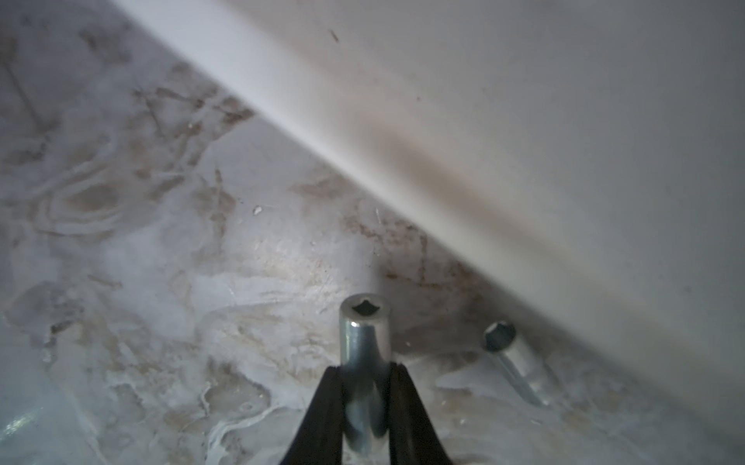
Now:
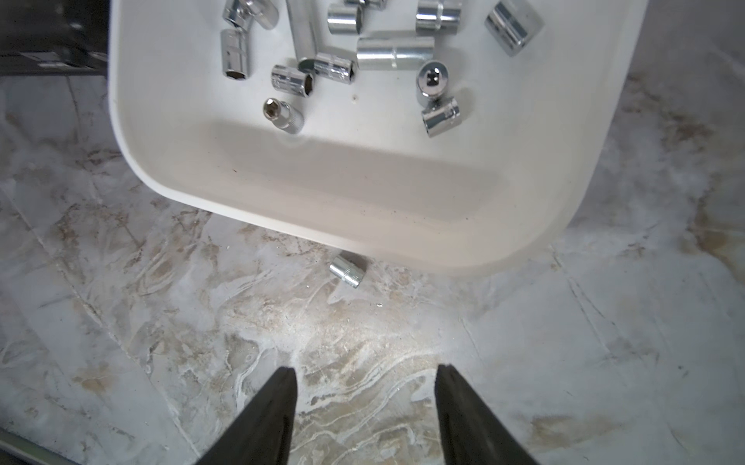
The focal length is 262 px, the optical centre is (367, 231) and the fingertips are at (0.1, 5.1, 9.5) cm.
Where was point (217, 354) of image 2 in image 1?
[187, 381]
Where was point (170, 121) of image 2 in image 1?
out of view
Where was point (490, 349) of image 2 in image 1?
out of view
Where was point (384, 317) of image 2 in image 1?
[533, 440]
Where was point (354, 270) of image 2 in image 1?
[537, 367]
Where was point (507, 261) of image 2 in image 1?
out of view
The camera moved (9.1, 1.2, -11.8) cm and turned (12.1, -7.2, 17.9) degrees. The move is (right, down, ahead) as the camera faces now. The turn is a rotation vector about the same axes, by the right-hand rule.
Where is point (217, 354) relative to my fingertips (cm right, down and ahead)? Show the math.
Same point in image 1: (187, 381)
Lens distortion: small
Corrected for the turn = (187, 381) rotated by (-12.1, 7.2, -17.9) degrees = (272, 503)
Parallax in y = 503 - 354 = 149 px
Pixels from centre = 503 - 231 = 272 px
Depth = (focal length × move down - pixels from centre × move ahead) / parallax = (262 × 1.2 - 272 × (-11.8)) / 149 = (314.4 - (-3209.6)) / 149 = 3524 / 149 = 23.7 cm
Right of the camera ≈ -13.6 cm
Down from the camera ≈ 10.4 cm
From the fingertips = (right, down, depth) - fingertips = (-13.6, 10.4, 23.7) - (0.1, 5.1, 9.5) = (-13.7, 5.3, 14.2) cm
Is that point where the fingertips would close? no
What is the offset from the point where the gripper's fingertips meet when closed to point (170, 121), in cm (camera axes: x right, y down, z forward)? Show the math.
Same point in image 1: out of view, so can't triangulate
Depth ≈ 17.4 cm
Right of the camera ≈ -13.1 cm
Down from the camera ≈ -6.8 cm
From the fingertips = (right, down, depth) - fingertips = (-13.1, -6.8, 17.4) - (0.1, 5.1, 9.5) = (-13.2, -11.9, 7.9) cm
Is that point where the fingertips would close? no
